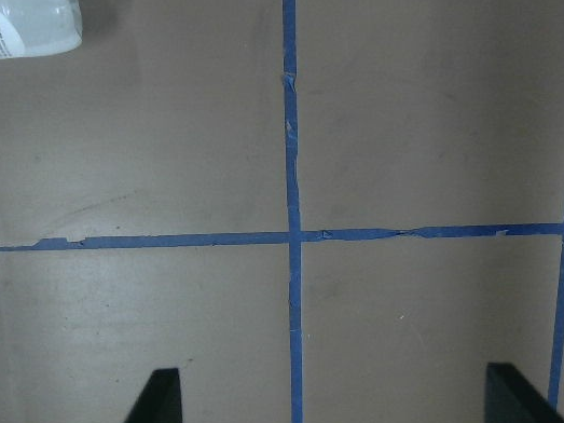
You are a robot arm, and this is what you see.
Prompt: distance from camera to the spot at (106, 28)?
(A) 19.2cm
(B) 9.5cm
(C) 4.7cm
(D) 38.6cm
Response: D

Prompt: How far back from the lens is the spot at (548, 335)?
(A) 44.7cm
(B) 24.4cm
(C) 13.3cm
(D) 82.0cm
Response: A

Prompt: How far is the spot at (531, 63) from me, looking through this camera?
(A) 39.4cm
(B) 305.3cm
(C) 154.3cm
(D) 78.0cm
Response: A

